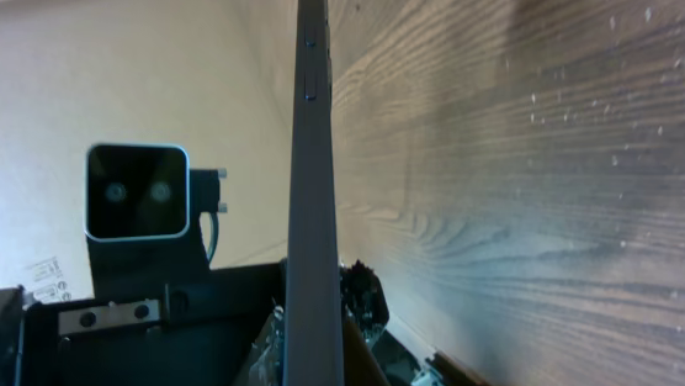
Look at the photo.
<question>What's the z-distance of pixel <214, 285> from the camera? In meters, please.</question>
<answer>0.172 m</answer>
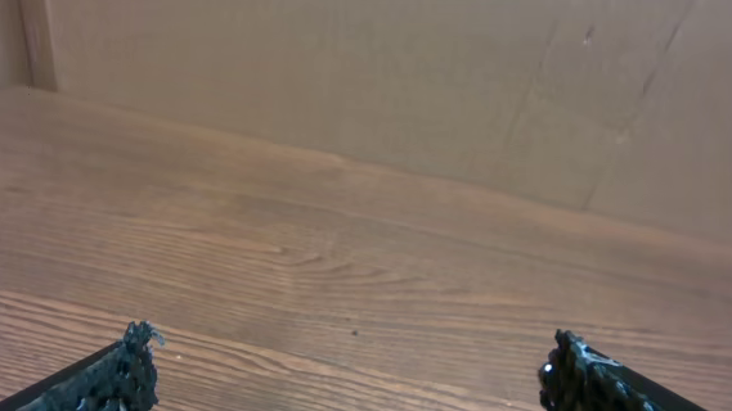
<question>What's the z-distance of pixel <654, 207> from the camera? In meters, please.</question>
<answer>0.627 m</answer>
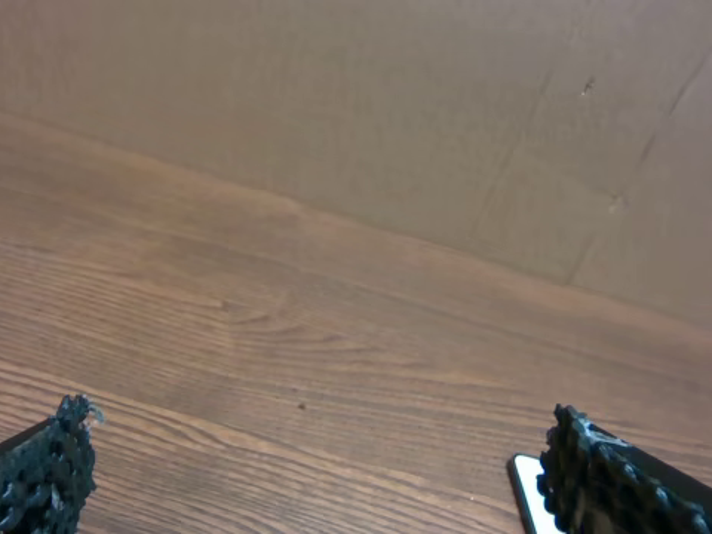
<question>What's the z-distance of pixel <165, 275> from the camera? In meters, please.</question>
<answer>0.402 m</answer>
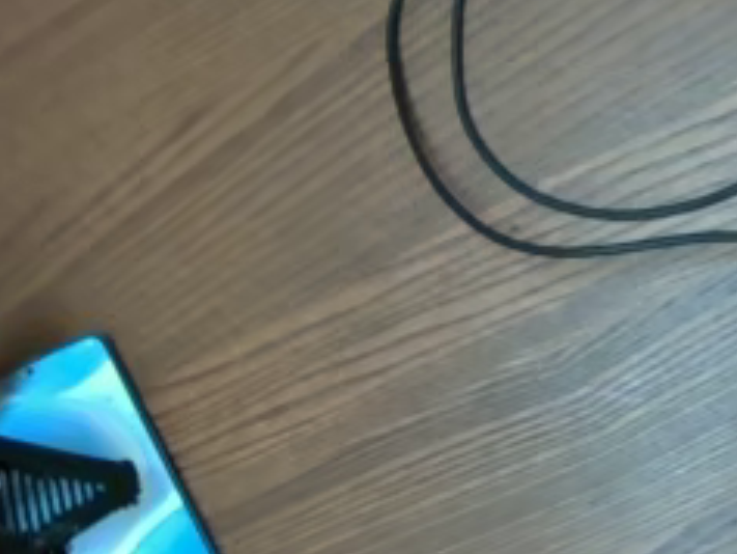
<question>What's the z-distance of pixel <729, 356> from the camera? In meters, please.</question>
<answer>0.416 m</answer>
